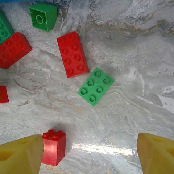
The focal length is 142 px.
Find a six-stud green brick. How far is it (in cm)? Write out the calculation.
Pixel: (95, 86)
Edge pixels: (85, 100), (105, 73)
Size in pixels = √((105 − 85)² + (100 − 73)²) = 34 px
Real size ≈ 4.8 cm
Distance from the camera = focal length × real size ÷ size in pixels = 142 × 4.8 ÷ 34 = 20.0 cm
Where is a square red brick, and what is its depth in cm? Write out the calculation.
Pixel: (54, 146)
Edge pixels: (53, 165), (54, 130)
Size in pixels = √((54 − 53)² + (165 − 130)²) = 35 px
Real size ≈ 5.1 cm
Distance from the camera = focal length × real size ÷ size in pixels = 142 × 5.1 ÷ 35 = 20.7 cm
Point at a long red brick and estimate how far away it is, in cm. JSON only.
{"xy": [72, 54], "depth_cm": 20.9}
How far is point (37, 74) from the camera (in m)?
0.245
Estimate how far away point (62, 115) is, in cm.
23.5
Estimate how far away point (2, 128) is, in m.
0.263
